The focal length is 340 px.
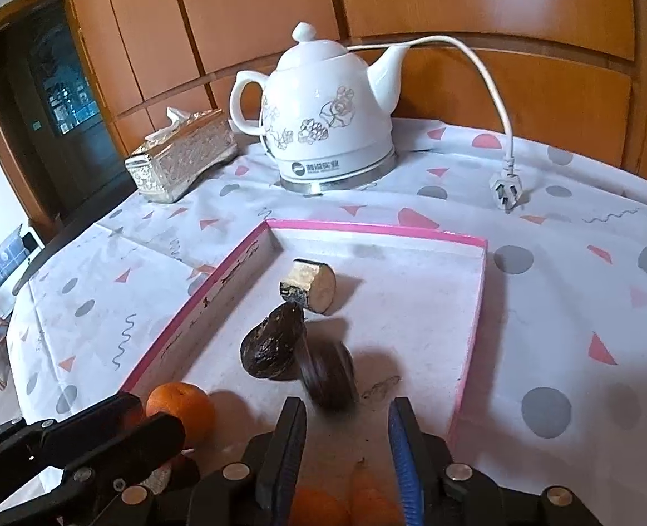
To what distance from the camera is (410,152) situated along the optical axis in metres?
0.42

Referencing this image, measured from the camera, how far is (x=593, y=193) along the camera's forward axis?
27.9cm

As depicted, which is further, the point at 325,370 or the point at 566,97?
the point at 566,97

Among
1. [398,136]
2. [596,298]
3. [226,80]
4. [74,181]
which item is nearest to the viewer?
[596,298]

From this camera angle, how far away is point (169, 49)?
64.2 centimetres

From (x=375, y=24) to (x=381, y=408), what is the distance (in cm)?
45.1

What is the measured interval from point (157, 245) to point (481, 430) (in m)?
0.40

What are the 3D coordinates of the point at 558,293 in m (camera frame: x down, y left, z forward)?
(0.015, -0.159, 0.193)

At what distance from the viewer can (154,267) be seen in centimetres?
35.5

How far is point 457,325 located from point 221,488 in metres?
0.17

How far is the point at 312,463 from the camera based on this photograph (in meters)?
0.15

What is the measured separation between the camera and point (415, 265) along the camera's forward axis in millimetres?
244

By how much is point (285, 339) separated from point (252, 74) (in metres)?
0.34

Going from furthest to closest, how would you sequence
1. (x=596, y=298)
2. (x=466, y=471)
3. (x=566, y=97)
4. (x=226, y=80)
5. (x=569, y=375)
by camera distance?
(x=226, y=80)
(x=566, y=97)
(x=596, y=298)
(x=569, y=375)
(x=466, y=471)

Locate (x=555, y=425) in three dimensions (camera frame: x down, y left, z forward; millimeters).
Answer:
(80, -120, 132)

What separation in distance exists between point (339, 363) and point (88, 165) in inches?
165.42

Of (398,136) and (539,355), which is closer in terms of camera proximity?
(539,355)

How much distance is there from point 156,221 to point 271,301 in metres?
0.31

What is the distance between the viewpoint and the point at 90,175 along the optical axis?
3.19 m

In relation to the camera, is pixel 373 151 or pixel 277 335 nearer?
pixel 277 335

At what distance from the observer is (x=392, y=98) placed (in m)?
0.34

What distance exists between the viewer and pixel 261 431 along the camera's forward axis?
0.17 m

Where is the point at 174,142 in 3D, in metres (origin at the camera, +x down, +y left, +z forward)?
(-0.196, 0.234, 0.481)
